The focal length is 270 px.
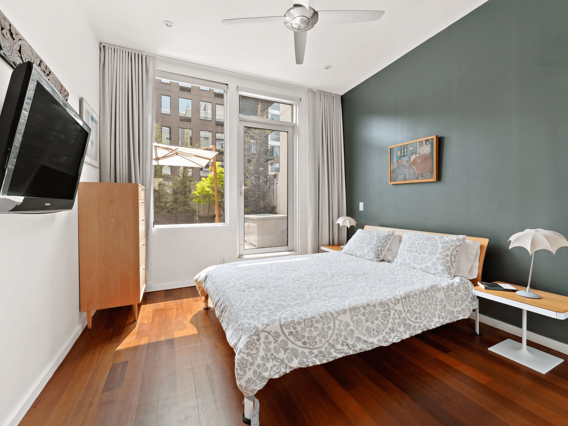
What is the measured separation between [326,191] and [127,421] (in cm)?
353

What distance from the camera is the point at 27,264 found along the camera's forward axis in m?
1.52

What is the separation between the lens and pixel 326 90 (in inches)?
170

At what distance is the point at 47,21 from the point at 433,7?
3066 mm

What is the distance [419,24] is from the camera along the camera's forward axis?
9.03ft

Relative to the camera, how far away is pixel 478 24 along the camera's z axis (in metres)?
2.53

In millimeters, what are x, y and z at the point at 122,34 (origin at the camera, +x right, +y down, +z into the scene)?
(-1729, -1904, 2927)

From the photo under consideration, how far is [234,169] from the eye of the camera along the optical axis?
3.83m

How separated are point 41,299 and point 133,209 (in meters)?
1.02

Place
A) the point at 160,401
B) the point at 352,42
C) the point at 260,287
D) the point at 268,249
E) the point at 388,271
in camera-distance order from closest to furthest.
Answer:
the point at 160,401, the point at 260,287, the point at 388,271, the point at 352,42, the point at 268,249

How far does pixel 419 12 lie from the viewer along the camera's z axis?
256cm

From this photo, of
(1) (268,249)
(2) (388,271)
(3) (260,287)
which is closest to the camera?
(3) (260,287)

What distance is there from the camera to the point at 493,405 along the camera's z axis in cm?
150

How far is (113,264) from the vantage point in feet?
8.08

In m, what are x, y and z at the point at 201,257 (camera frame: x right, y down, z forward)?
(-1.11, 0.60, 3.68)

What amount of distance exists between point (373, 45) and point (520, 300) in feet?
9.34

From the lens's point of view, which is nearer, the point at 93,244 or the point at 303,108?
the point at 93,244

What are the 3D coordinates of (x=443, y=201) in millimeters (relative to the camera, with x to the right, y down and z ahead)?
(1693, -120, 2898)

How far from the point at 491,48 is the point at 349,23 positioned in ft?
4.25

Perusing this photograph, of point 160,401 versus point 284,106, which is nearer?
point 160,401

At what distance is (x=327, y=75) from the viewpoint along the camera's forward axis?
12.5 ft

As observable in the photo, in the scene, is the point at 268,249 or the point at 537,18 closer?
the point at 537,18

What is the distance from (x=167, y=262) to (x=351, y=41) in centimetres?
339
